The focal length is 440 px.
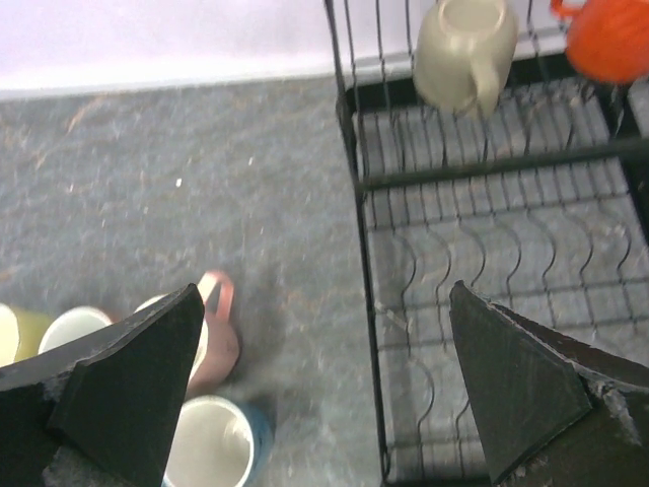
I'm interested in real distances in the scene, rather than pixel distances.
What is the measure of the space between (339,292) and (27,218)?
0.438 m

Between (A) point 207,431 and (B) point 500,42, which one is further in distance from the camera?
(A) point 207,431

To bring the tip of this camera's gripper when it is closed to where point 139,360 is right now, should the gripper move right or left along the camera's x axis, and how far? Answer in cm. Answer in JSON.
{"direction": "left", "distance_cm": 4.3}

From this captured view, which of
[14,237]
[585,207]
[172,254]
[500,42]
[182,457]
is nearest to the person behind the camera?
[500,42]

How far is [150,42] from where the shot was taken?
22.95 inches

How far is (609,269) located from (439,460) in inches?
9.67

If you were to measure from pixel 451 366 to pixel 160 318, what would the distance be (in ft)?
1.209

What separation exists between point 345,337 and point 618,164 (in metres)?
0.339

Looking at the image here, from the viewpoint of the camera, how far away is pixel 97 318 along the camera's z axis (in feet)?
1.356

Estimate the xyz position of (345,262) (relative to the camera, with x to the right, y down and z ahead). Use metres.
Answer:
(0.024, 0.021, 0.494)

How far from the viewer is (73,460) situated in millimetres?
75

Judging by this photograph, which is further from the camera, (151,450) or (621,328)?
(621,328)

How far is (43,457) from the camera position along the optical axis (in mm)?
67

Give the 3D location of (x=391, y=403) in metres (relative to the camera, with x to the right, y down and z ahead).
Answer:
(0.067, 0.158, 0.433)

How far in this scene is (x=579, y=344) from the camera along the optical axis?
0.093m

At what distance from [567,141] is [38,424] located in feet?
1.779

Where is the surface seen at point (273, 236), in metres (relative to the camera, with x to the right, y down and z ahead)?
(-0.060, -0.008, 0.520)

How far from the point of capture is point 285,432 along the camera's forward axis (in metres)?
0.448

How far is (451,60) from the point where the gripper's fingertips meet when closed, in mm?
197

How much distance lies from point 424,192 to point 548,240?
13.7cm

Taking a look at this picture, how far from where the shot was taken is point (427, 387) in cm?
42.4

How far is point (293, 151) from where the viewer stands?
1.812ft

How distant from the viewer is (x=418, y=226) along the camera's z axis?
18.85 inches

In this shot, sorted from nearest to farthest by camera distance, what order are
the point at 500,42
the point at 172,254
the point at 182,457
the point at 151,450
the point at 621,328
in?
the point at 151,450
the point at 500,42
the point at 182,457
the point at 621,328
the point at 172,254

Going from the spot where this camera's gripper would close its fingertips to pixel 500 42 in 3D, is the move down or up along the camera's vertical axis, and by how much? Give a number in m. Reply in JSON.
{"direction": "up", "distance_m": 0.140}

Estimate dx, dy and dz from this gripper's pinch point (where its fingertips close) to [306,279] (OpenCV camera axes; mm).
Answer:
(-20, 23, 346)

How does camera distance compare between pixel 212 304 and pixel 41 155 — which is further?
pixel 41 155
